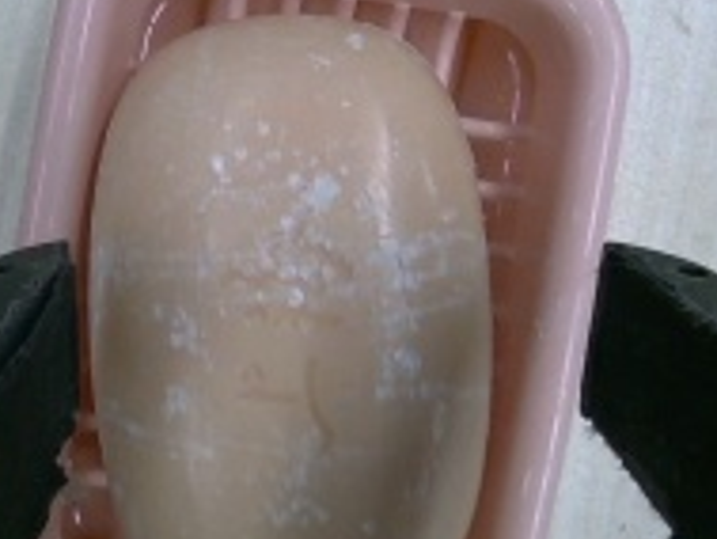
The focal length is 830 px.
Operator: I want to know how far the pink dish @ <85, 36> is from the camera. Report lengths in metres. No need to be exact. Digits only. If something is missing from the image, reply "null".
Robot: 0.12
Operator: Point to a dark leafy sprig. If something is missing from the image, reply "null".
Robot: null
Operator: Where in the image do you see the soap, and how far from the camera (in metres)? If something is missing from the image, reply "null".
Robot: <294, 320>, 0.09 metres
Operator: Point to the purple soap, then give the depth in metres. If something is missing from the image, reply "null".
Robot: null
